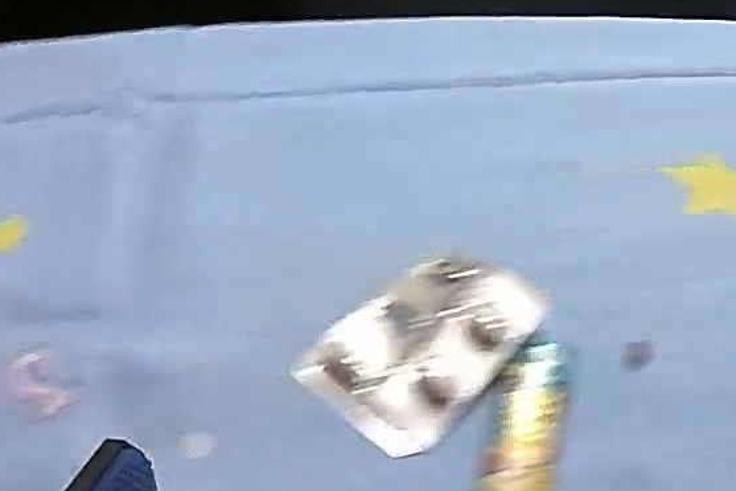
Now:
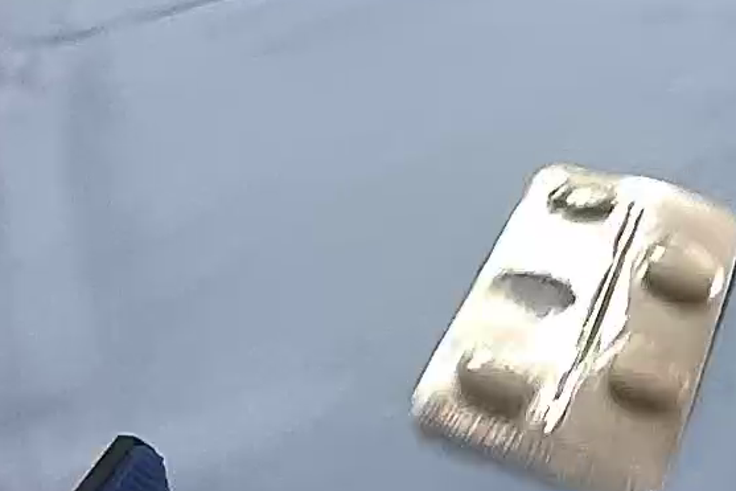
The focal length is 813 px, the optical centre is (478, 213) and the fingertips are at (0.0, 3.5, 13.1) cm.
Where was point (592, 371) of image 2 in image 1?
[410, 372]
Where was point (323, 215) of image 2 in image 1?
[290, 248]
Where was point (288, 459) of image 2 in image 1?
[219, 374]
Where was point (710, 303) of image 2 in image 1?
[497, 351]
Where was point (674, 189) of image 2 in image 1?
[515, 280]
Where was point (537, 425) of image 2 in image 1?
[363, 394]
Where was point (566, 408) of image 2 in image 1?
[385, 388]
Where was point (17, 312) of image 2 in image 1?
[98, 259]
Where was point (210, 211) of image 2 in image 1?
[229, 229]
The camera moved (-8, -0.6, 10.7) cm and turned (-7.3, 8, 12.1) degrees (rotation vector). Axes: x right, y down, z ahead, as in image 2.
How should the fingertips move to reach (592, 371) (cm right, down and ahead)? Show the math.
Same point in image 1: (410, 372)
Lens distortion: small
Corrected for the turn = (410, 372) rotated by (7.3, -8, -12.1) degrees = (321, 292)
Parallax in x = 321 − 592 = -271 px
Pixels from centre = 321 − 478 = -157 px
Depth = (focal length × move right − pixels from centre × move ahead) ÷ parallax = (813 × (-8) − (-157) × 10.7) ÷ (-271) = (-6504 − (-1679.9)) ÷ (-271) = -4824.1 ÷ (-271) = 17.8 cm
Right of the camera = (x − centre x) × depth ÷ focal length = (592 − 478) × 17.8 ÷ 813 = 2.5 cm
Down from the camera = (y − centre y) × depth ÷ focal length = (371 − 213) × 17.8 ÷ 813 = 3.5 cm
Offset = (right, down, depth) − fingertips = (2.5, 3.5, 17.8) − (0.0, 3.5, 13.1) = (2.5, 0.0, 4.7) cm
Would the fingertips close on that exact spot? no
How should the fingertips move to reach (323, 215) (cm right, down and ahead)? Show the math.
Same point in image 1: (290, 248)
Lens distortion: small
Corrected for the turn = (290, 248) rotated by (7.3, -8, -12.1) degrees = (168, 197)
Parallax in x = 168 − 323 = -155 px
Pixels from centre = 168 − 478 = -310 px
Depth = (focal length × move right − pixels from centre × move ahead) ÷ parallax = (813 × (-8) − (-310) × 10.7) ÷ (-155) = (-6504 − (-3317)) ÷ (-155) = -3187 ÷ (-155) = 20.6 cm
Right of the camera = (x − centre x) × depth ÷ focal length = (323 − 478) × 20.6 ÷ 813 = -3.9 cm
Down from the camera = (y − centre y) × depth ÷ focal length = (215 − 213) × 20.6 ÷ 813 = 0.1 cm
Offset = (right, down, depth) − fingertips = (-3.9, 0.1, 20.6) − (0.0, 3.5, 13.1) = (-3.9, -3.4, 7.5) cm
Would the fingertips close on that exact spot? no
